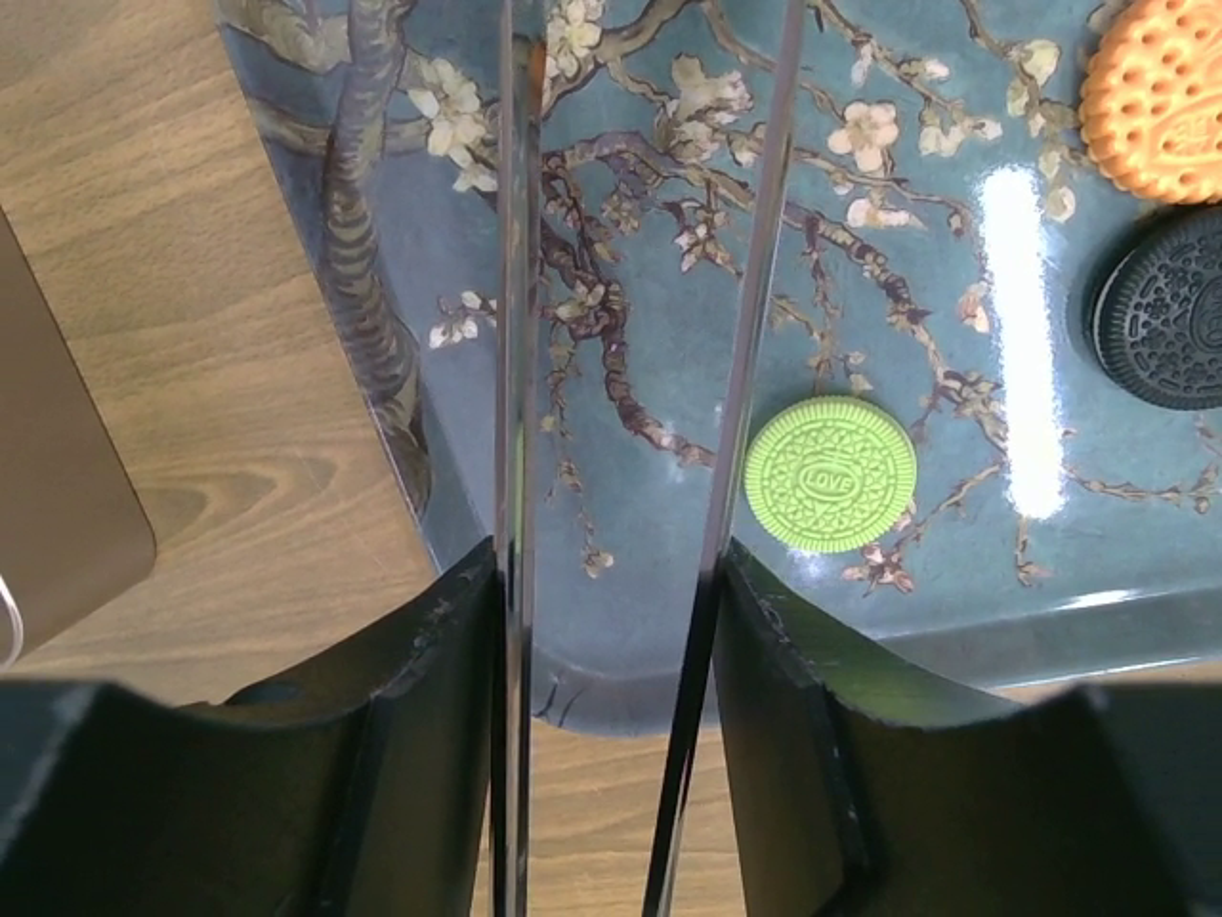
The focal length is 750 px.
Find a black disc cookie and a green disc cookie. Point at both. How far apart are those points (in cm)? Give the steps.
Black disc cookie: pixel (1156, 323), depth: about 17.0 cm
Green disc cookie: pixel (829, 476), depth: about 20.0 cm
Gap in the image plane: about 7.6 cm
Depth gap = 20.0 - 17.0 = 3.0 cm
Distance = sqrt(gap in the image plane^2 + depth gap^2) = sqrt(7.6^2 + 3.0^2) = 8.2 cm
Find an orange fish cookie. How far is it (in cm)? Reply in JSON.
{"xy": [1152, 94], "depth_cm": 15.6}
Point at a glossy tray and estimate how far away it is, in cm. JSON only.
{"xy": [951, 220], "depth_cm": 17.9}
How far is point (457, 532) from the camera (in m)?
0.228
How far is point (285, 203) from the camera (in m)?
0.212
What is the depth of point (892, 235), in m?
0.183
